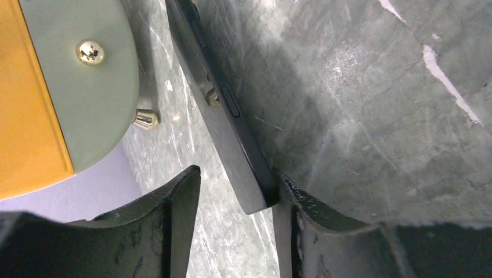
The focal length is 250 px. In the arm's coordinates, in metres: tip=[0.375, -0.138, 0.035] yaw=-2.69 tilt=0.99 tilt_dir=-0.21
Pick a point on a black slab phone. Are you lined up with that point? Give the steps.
Black slab phone: at (232, 116)
Where the gripper would land if it went straight down: (235, 169)
Gap right in the picture ≈ 0.005 m
Gap up in the picture ≈ 0.035 m
Picture right, in the arm's axes = (cos(yaw), sin(yaw)) = (cos(-2.69), sin(-2.69)) = (-0.900, -0.436)
Picture up, in the arm's axes = (-sin(yaw), cos(yaw)) = (0.436, -0.900)
Move = gap right × picture right + gap up × picture up = 0.005 × (-0.900, -0.436) + 0.035 × (0.436, -0.900) = (0.011, -0.034) m
Target = tip + move = (0.375, -0.138) + (0.011, -0.034) = (0.386, -0.172) m
Length of the move = √(0.011² + (-0.034)²) = 0.036 m
Lined up (within 0.02 m)? 0.036 ≥ 0.02, so no
